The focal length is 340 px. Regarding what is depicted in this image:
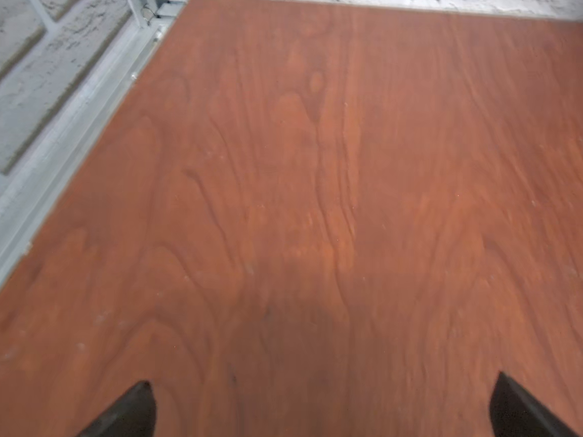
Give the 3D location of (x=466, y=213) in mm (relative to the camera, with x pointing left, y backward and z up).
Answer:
(-110, -202, 3)

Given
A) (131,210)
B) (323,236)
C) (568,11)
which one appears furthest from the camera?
(568,11)

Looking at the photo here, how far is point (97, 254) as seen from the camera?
213 mm

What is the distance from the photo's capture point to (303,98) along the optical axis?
0.267 metres

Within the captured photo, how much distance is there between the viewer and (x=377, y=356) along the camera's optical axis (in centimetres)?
16.8

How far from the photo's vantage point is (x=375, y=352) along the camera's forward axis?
0.554 feet

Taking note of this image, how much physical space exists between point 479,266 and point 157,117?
244 mm

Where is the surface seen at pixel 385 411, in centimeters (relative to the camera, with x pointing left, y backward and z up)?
(-4.3, -15.6, -8.1)

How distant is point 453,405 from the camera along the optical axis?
154 millimetres

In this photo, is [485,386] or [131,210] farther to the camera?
[131,210]

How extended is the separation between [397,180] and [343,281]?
0.077m

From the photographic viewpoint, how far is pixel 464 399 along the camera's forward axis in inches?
6.09

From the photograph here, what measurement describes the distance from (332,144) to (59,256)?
0.586 ft

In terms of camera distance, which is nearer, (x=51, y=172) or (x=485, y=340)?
(x=485, y=340)

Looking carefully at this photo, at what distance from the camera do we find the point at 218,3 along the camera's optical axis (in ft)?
1.120

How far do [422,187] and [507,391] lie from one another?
0.486 ft

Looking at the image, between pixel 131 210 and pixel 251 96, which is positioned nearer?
pixel 131 210

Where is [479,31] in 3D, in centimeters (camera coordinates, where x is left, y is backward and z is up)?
(-17.8, -29.4, 16.6)

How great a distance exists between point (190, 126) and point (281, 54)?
10.4cm

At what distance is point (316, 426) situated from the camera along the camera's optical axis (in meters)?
0.157

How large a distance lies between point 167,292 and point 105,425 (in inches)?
4.59

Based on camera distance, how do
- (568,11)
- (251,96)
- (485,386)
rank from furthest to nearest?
(568,11), (251,96), (485,386)

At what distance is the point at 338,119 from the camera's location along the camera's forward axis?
0.253 m
